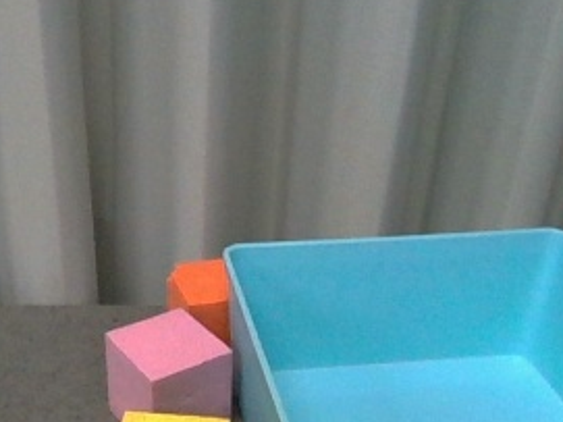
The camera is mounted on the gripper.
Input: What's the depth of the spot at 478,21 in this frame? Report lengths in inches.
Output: 26.2 in
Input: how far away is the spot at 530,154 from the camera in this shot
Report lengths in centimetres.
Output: 66.4 cm
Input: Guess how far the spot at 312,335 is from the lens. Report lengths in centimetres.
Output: 59.2 cm
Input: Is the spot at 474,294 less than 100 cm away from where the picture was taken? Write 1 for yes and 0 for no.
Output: 1
